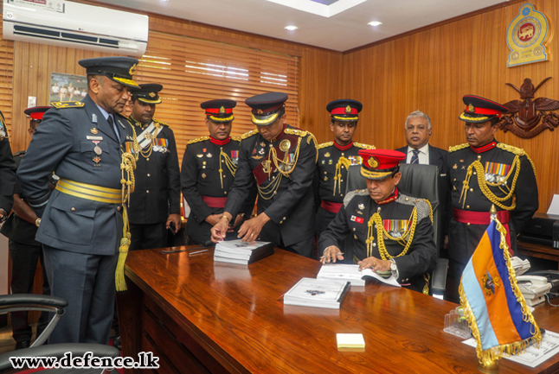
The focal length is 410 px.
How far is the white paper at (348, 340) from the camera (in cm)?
112.7
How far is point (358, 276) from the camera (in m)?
1.717
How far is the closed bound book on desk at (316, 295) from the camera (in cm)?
148.0
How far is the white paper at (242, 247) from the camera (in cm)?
216.2
